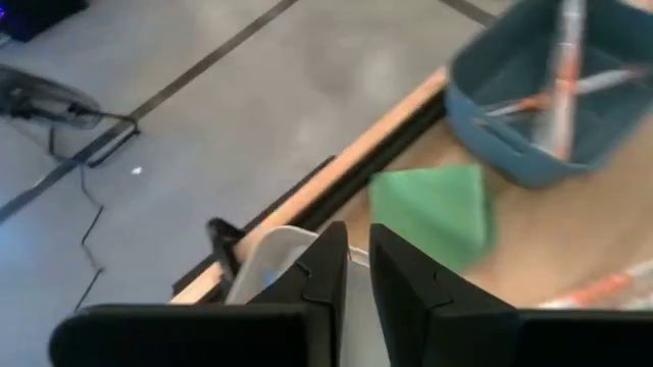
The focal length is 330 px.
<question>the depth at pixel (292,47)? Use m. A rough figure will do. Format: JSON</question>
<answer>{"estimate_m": 1.58}</answer>
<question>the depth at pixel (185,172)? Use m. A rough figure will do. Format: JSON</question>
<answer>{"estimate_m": 1.39}</answer>
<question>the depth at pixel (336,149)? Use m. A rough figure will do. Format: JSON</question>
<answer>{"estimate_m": 1.32}</answer>
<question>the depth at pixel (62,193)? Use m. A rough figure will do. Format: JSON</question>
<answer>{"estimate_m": 1.45}</answer>
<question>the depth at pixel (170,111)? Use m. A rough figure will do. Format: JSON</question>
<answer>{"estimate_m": 1.54}</answer>
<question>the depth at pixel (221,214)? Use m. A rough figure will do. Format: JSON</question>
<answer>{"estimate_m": 1.28}</answer>
